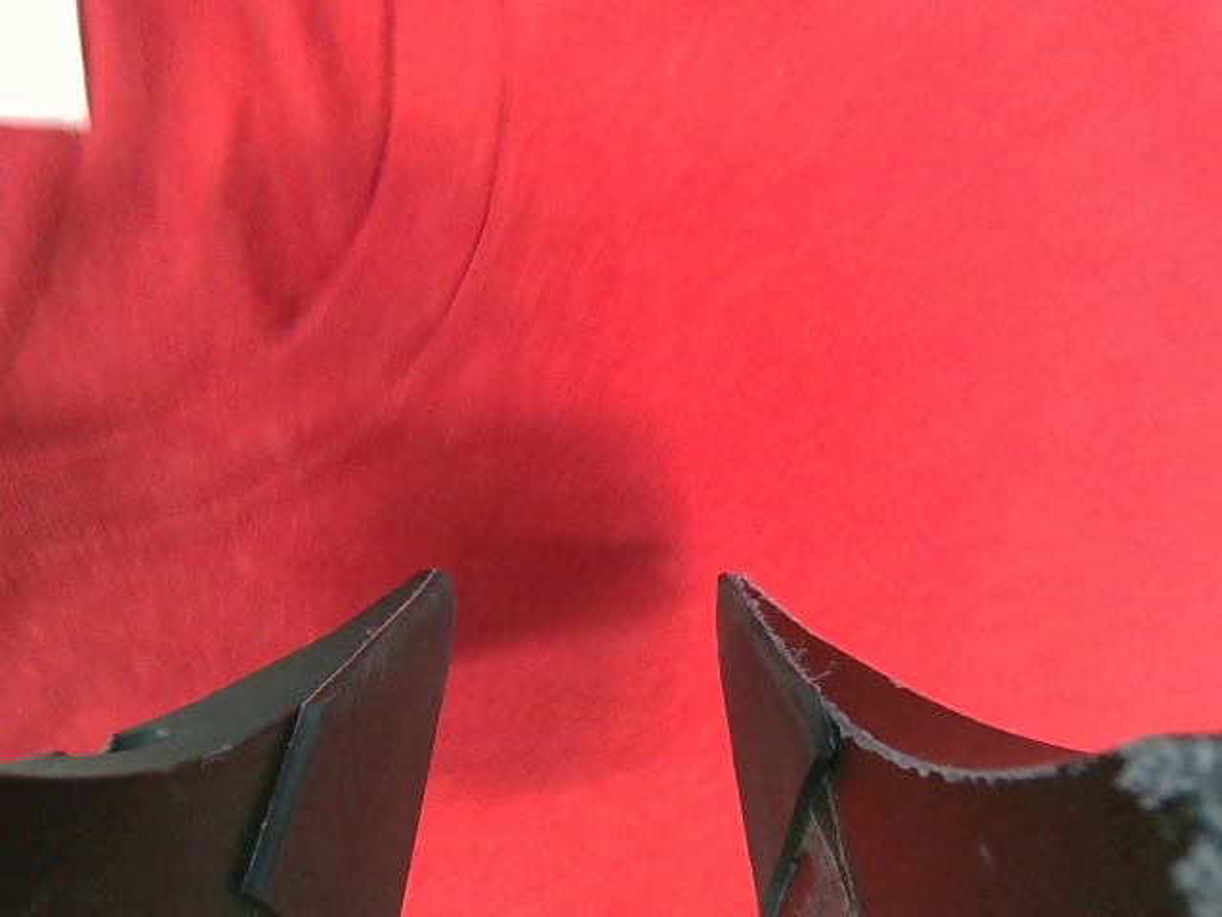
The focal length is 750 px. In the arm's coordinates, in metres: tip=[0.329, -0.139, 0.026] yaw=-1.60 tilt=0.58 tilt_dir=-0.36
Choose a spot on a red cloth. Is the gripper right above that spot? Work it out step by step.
Red cloth: at (587, 306)
Going straight down, the gripper lands at: (568, 550)
Error right in the picture: about 0.004 m
Error up in the picture: about 0.053 m
Picture right, in the arm's axes = (cos(yaw), sin(yaw)) = (cos(-1.60), sin(-1.60)) = (-0.029, -1.000)
Picture up, in the arm's axes = (-sin(yaw), cos(yaw)) = (1.000, -0.029)
Move = error right * picture right + error up * picture up = 0.004 * (-0.029, -1.000) + 0.053 * (1.000, -0.029) = (0.053, -0.006) m
Target = tip + move = (0.329, -0.139) + (0.053, -0.006) = (0.382, -0.145) m
Length of the move = sqrt(0.053^2 + (-0.006)^2) = 0.053 m
Lined up (within 0.02 m)? 0.053 >= 0.02, so no
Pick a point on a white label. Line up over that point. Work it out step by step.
White label: at (44, 94)
Going straight down, the gripper lands at: (568, 550)
Error right in the picture: about -0.085 m
Error up in the picture: about 0.089 m
Picture right, in the arm's axes = (cos(yaw), sin(yaw)) = (cos(-1.60), sin(-1.60)) = (-0.029, -1.000)
Picture up, in the arm's axes = (-sin(yaw), cos(yaw)) = (1.000, -0.029)
Move = error right * picture right + error up * picture up = -0.085 * (-0.029, -1.000) + 0.089 * (1.000, -0.029) = (0.091, 0.082) m
Target = tip + move = (0.329, -0.139) + (0.091, 0.082) = (0.420, -0.057) m
Length of the move = sqrt(0.091^2 + 0.082^2) = 0.122 m
Lined up already (within 0.02 m)? 0.122 >= 0.02, so no
